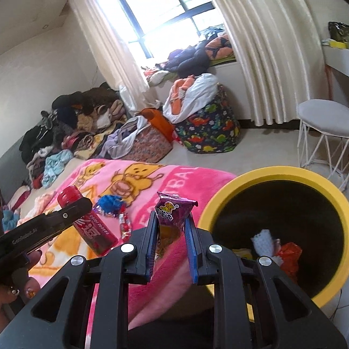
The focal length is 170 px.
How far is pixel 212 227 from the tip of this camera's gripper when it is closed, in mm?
146

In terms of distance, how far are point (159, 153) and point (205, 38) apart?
1244mm

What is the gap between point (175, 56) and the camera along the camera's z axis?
4.592ft

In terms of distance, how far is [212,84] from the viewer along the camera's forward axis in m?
1.01

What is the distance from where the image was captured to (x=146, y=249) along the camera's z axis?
8.0 cm

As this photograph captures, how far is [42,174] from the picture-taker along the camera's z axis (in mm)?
1166

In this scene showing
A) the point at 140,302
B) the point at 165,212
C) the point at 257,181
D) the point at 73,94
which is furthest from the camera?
the point at 73,94

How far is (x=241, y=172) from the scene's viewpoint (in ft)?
3.45

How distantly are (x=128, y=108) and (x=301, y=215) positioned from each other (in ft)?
6.27

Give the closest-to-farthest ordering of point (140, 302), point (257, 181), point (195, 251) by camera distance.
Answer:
point (195, 251)
point (140, 302)
point (257, 181)

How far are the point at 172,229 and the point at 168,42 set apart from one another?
251.5 centimetres

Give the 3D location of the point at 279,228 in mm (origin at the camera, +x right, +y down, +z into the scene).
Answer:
(253, 128, 323)

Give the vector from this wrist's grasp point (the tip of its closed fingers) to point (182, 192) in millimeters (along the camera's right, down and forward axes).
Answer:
(19, 3, 245)

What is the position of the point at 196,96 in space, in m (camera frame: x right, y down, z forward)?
(0.148, -0.517, 1.011)

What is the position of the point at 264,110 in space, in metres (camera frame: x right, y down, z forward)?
(0.691, -0.487, 1.056)

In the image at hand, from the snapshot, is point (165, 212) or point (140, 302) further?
point (140, 302)

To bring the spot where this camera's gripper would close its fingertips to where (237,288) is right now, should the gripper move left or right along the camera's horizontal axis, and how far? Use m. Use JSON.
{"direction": "right", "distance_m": 0.027}

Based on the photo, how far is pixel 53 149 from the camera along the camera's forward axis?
1.38 m

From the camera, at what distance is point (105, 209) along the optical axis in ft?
1.21

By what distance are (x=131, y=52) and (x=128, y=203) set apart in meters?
1.70

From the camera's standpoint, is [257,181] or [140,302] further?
[257,181]

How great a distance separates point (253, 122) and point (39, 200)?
66.79 inches

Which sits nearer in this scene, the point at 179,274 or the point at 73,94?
the point at 179,274

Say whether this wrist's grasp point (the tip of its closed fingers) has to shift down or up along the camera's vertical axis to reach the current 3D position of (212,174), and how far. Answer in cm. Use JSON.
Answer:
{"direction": "up", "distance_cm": 3.8}

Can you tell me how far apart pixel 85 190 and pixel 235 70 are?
1.32 m

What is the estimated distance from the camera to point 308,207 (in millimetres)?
241

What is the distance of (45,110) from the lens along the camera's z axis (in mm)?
1676
